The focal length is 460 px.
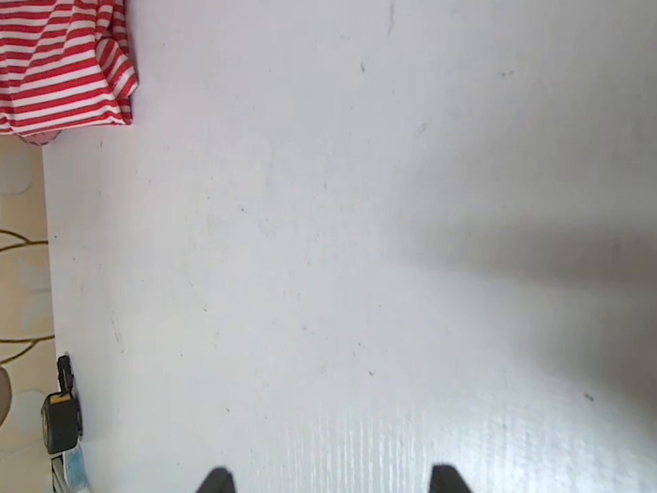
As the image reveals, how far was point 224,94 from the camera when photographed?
8.85 inches

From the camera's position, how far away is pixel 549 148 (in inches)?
4.23

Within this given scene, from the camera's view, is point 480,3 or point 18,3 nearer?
point 480,3

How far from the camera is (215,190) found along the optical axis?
0.24 metres

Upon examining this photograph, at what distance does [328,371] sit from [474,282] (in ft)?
0.25

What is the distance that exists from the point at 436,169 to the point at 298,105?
0.07m

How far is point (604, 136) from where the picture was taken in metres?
0.10

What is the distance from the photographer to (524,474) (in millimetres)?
121

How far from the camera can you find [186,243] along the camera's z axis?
27.6 cm

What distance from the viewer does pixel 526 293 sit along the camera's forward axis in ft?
0.38

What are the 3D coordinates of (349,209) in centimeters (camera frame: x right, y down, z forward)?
(0.8, -1.2, 16.2)

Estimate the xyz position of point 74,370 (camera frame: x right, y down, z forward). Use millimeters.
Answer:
(-316, 145, 575)

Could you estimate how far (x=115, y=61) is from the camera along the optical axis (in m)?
0.32

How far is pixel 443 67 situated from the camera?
0.13 meters

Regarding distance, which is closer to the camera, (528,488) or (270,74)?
(528,488)

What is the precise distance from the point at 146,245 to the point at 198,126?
11.8cm

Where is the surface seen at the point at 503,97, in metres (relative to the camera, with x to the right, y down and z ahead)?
(0.044, -0.035, 0.115)

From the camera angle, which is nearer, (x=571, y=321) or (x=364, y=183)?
(x=571, y=321)

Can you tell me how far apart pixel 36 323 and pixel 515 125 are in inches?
31.96

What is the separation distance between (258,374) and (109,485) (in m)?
0.36

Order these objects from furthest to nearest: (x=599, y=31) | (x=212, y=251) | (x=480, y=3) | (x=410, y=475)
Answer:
1. (x=212, y=251)
2. (x=410, y=475)
3. (x=480, y=3)
4. (x=599, y=31)

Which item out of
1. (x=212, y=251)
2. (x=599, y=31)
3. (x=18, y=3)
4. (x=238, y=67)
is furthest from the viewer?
(x=18, y=3)
